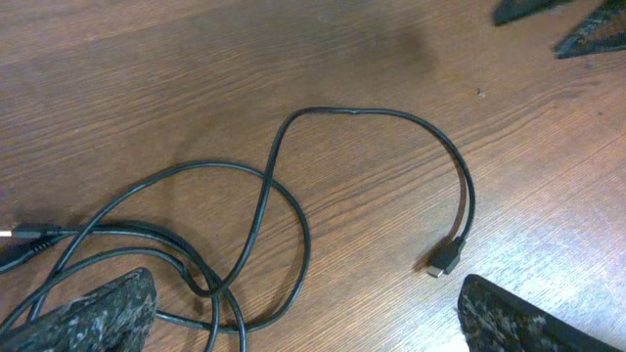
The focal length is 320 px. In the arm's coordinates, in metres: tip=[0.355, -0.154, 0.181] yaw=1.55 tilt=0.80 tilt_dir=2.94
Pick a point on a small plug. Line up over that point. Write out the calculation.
Small plug: pixel (444, 259)
Where the gripper would land: (270, 286)
Error right in the image ~ 0.164 m
Error up in the image ~ 0.026 m
Image right, in the arm's axes = (cos(yaw), sin(yaw)) = (cos(1.55), sin(1.55)) = (0.021, 1.000)
Image up, in the arm's axes = (-sin(yaw), cos(yaw)) = (-1.000, 0.021)
Move = error right * image right + error up * image up = 0.164 * (0.021, 1.000) + 0.026 * (-1.000, 0.021) = (-0.023, 0.165) m
Target = tip + move = (0.355, -0.154) + (-0.023, 0.165) = (0.332, 0.011) m
Distance to move = sqrt((-0.023)**2 + 0.165**2) = 0.167 m
Lined up to begin with (within 0.02 m)? 0.167 >= 0.02, so no
